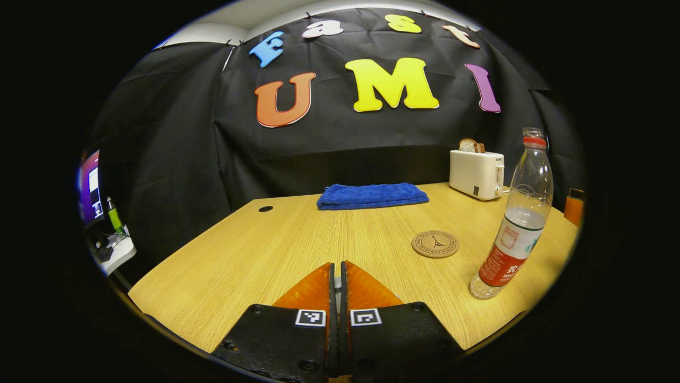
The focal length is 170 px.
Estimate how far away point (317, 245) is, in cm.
30.3
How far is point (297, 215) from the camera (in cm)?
46.6
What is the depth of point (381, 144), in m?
0.560
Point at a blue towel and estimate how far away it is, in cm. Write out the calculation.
Location: (343, 197)
Edge pixels: (319, 197), (426, 195)
Size in the image = √((426 - 319)² + (197 - 195)²) = 107 px
Actual size ≈ 32.6 cm
Depth = focal length × actual size / size in the image = 170 × 32.6 / 107 = 51.8 cm
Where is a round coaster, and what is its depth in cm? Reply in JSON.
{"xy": [435, 243], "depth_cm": 24.3}
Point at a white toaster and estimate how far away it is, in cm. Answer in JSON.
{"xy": [475, 168], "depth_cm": 36.5}
